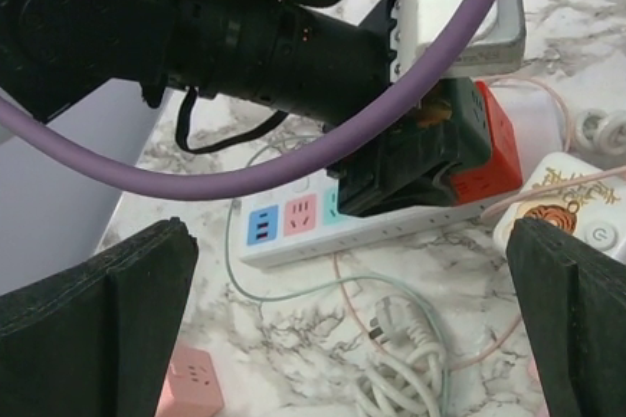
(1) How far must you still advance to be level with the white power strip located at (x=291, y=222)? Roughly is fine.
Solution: approximately 20 centimeters
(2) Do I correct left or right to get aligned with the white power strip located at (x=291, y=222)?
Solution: left
